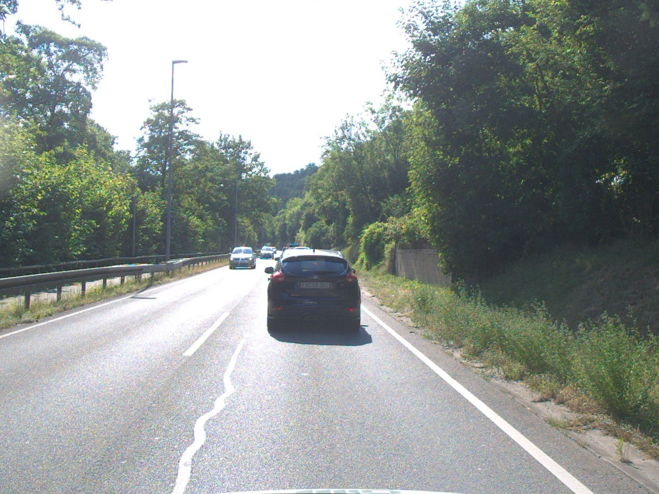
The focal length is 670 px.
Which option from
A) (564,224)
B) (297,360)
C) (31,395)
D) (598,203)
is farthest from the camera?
(564,224)

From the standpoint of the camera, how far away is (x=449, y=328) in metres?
12.2

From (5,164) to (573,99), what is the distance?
17.3 m

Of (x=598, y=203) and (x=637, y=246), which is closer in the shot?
(x=637, y=246)

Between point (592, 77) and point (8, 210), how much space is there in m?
17.3

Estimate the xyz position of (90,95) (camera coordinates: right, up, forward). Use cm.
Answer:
(-1612, 976, 4439)

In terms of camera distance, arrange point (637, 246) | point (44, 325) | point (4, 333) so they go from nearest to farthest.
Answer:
point (4, 333) < point (44, 325) < point (637, 246)

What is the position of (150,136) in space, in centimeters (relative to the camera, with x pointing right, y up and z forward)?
(-1597, 940, 5892)

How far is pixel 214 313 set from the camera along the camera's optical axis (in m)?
15.4

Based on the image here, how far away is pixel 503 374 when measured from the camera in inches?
331

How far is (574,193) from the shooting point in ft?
50.1

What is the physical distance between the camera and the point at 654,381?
6.82 m

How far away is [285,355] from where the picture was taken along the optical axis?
929cm

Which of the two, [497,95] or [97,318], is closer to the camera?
[97,318]

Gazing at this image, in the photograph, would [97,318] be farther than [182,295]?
No

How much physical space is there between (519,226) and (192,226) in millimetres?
43101

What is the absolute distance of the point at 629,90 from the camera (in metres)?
10.2

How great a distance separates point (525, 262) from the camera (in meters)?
16.5

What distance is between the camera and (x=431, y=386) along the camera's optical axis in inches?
294

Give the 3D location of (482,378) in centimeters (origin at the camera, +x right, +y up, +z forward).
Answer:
(183, -150, 803)

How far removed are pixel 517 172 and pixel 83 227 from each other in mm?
18363

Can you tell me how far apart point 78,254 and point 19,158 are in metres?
4.17

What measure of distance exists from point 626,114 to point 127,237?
30.6 metres
